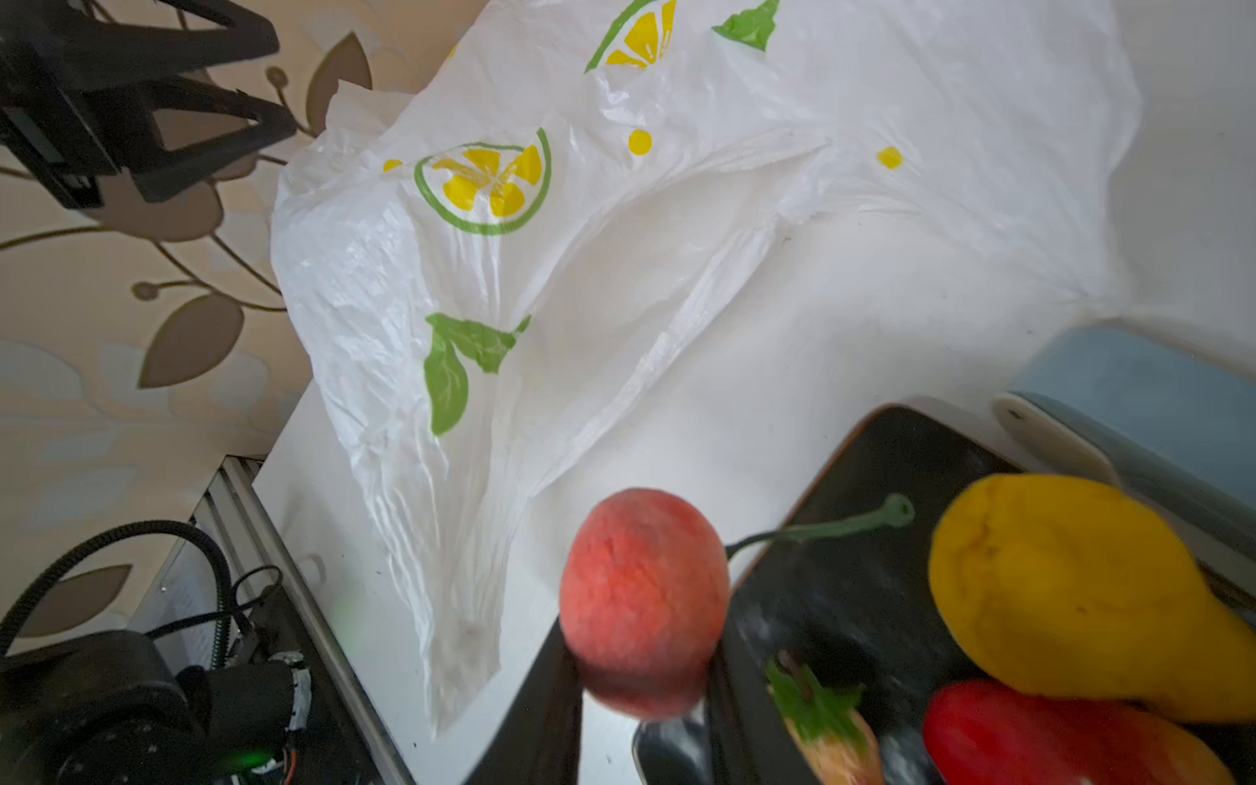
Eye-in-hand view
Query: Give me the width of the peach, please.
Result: 2.9 centimetres.
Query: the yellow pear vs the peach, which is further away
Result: The yellow pear.
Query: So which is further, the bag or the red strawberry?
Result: The bag.
